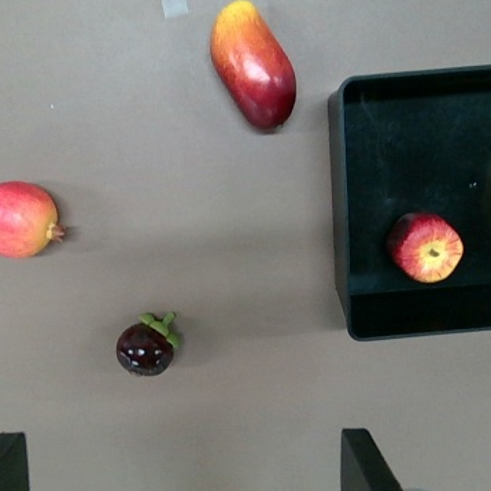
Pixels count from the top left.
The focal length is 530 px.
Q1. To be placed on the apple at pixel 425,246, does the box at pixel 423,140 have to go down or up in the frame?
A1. down

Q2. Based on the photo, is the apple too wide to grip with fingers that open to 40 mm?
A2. Yes

